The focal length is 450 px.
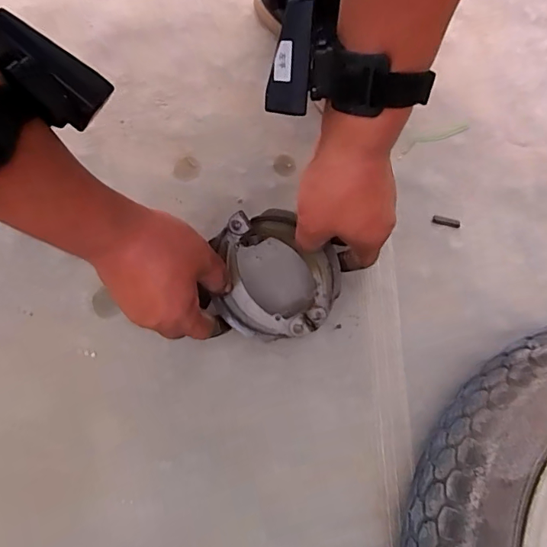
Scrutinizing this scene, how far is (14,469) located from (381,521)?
305 mm

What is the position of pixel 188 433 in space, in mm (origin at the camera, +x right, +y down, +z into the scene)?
(-74, 138, 393)

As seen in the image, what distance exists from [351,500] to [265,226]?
0.242 meters

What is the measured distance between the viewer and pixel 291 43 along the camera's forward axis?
29.2 cm

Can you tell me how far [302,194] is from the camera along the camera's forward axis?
34.6 centimetres

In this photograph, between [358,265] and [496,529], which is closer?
[496,529]

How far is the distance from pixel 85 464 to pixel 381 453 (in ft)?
0.821

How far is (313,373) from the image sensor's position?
0.416 meters

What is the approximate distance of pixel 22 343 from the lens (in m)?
0.422

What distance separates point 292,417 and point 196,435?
0.085 m

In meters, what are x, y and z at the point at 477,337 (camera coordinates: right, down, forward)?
(0.188, 0.059, 0.421)

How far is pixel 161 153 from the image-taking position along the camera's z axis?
1.674 feet

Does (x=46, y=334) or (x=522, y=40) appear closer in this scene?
(x=46, y=334)

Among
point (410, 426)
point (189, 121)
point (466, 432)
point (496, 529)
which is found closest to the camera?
point (496, 529)

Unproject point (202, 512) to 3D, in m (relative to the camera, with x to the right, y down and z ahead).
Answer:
(-0.058, 0.194, 0.370)

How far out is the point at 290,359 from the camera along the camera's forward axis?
41.9 cm

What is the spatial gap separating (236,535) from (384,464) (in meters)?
0.133

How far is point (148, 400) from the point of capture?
40.3cm

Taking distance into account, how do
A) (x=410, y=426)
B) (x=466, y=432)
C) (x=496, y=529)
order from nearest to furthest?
(x=496, y=529)
(x=466, y=432)
(x=410, y=426)

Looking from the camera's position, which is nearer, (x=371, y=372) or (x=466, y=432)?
(x=466, y=432)

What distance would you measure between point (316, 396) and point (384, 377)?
0.063 metres

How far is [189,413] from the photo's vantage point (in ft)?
1.306

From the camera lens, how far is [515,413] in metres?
0.322
